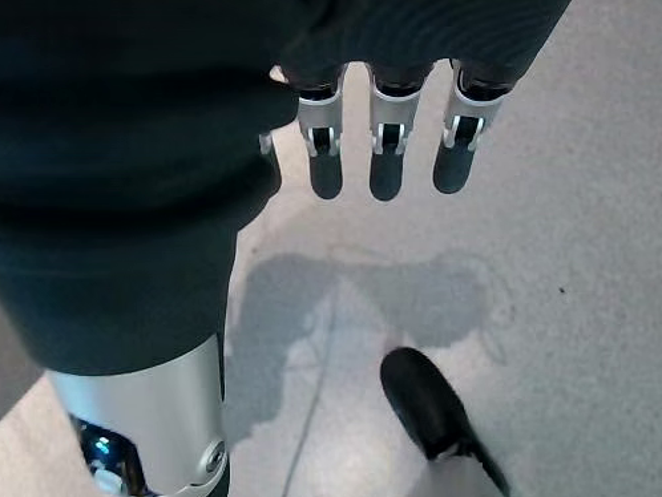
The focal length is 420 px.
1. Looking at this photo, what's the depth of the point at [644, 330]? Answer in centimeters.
Somewhere near 44 cm.
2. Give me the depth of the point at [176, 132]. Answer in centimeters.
Roughly 6 cm from the viewpoint.
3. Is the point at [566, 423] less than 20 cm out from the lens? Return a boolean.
false
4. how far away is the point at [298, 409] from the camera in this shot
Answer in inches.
It's roughly 20 in from the lens.
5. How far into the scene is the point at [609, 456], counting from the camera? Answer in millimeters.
414 mm from the camera.
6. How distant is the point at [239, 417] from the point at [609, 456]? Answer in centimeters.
The distance is about 42 cm.
